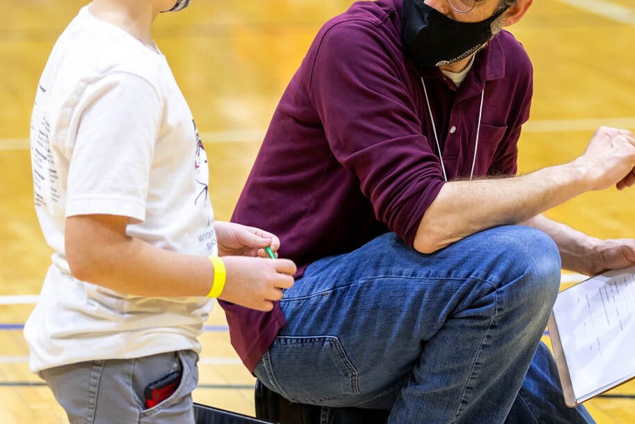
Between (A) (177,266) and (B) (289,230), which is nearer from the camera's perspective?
(A) (177,266)

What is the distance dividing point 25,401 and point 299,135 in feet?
4.54

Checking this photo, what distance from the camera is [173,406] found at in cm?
453

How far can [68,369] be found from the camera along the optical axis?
14.9 feet

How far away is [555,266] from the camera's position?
4844 millimetres

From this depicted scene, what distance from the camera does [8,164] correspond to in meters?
9.40

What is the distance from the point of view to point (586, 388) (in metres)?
5.13

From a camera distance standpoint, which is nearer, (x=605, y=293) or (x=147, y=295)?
(x=147, y=295)

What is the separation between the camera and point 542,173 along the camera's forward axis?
4.98m

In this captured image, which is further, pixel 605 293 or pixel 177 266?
pixel 605 293

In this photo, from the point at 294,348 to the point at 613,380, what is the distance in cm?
46

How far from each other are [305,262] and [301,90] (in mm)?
256

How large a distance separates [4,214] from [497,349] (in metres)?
3.87

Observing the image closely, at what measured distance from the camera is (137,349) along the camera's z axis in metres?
4.50

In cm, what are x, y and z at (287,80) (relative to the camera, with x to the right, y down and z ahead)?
(-9, -41, 1142)

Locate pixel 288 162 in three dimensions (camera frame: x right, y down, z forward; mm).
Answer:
(-41, -69, 5130)

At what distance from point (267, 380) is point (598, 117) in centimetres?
528

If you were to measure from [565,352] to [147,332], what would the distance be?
0.91 m

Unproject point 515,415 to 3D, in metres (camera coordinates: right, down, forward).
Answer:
(0.29, 0.30, 5.31)

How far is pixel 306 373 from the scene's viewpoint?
500cm

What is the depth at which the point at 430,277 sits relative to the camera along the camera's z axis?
4.84 meters
